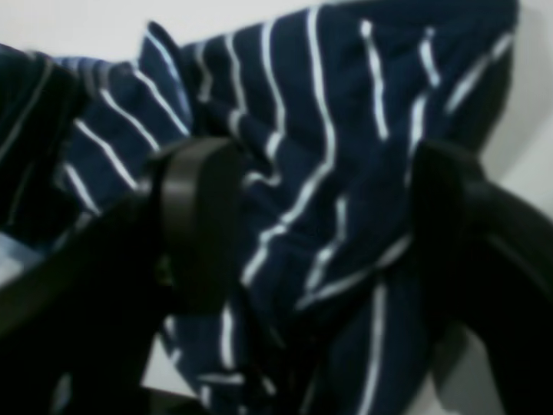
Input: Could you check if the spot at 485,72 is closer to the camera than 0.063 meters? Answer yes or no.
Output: no
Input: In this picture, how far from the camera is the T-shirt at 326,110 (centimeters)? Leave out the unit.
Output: 16.3
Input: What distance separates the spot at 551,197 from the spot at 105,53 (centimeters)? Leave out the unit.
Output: 31.6
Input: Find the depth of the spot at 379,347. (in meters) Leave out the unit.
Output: 0.147
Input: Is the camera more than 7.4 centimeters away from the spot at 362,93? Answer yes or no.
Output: yes
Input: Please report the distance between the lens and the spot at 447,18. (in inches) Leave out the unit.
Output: 5.6
